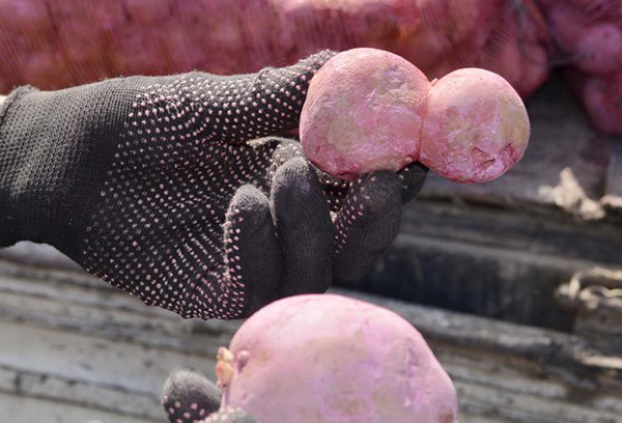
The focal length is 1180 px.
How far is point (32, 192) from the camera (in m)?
0.562
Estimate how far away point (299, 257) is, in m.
0.516
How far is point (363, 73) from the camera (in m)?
0.492
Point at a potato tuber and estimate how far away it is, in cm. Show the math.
Position in the image: (411, 119)
Opposite edges: (303, 109), (529, 130)
Size in the image = √((529 - 303)² + (130 - 109)²) = 227 px
True size ≈ 9.5 cm
Distance = focal length × true size / size in the image = 1180 × 9.5 / 227 = 49.4 cm
